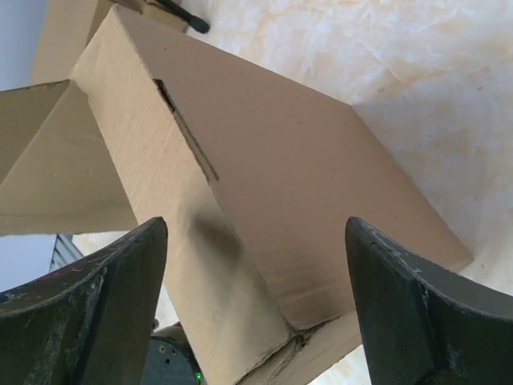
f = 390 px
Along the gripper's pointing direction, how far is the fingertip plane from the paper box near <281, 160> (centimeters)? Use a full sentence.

To be level with the paper box near <281, 160>, the gripper must still advance 5.4 cm.

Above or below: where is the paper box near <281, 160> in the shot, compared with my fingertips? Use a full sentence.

The paper box near <281, 160> appears above the fingertips in the shot.

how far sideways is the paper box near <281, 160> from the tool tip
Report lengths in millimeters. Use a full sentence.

Centering the tool tip on the paper box near <281, 160> calls for a sideways translation of 12 mm right.

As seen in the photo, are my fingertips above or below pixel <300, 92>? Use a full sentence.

In the photo, the fingertips are below pixel <300, 92>.

